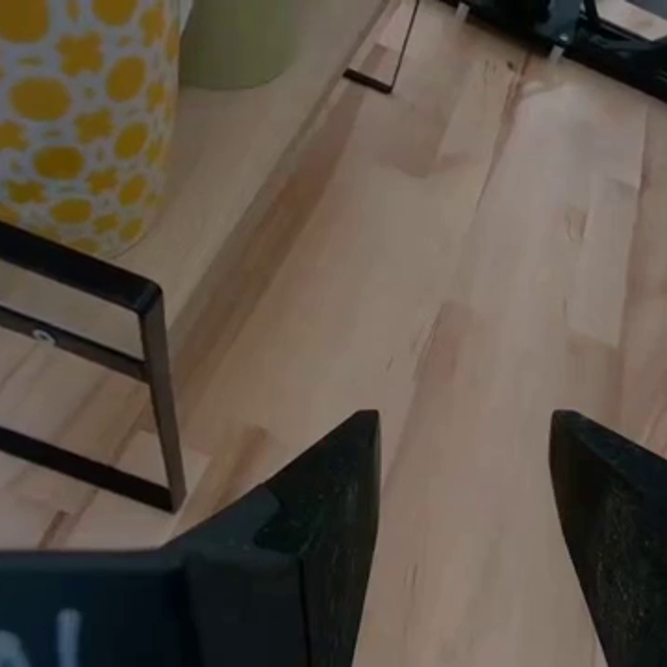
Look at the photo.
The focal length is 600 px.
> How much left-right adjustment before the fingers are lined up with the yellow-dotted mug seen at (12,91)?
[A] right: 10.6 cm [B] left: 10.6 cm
B
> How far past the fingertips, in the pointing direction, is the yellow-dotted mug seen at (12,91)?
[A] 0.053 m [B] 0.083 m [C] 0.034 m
A
